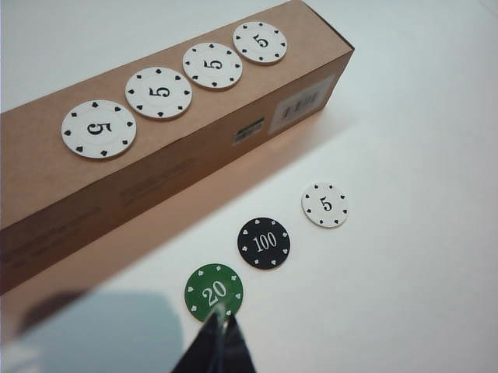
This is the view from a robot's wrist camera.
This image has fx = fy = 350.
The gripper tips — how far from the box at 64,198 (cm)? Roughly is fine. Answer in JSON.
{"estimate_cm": 13}
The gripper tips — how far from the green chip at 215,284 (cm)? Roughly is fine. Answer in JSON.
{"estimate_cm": 15}
